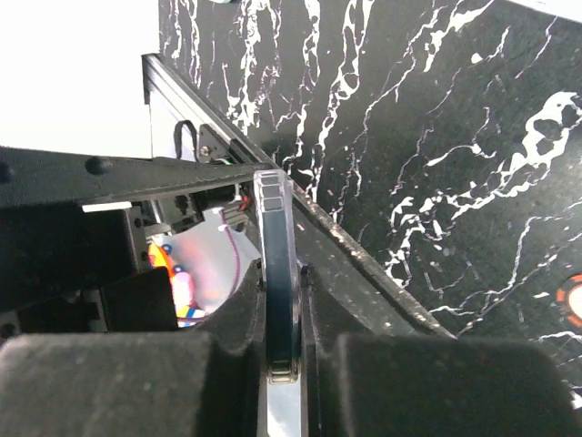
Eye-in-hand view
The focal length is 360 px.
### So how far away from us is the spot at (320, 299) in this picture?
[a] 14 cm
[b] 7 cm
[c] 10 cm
[c]

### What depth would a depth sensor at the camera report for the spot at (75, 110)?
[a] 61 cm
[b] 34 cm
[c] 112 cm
[a]

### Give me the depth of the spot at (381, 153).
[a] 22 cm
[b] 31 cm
[b]

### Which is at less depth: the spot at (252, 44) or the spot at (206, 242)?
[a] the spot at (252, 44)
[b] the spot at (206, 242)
[a]

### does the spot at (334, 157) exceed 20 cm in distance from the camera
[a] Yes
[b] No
[a]

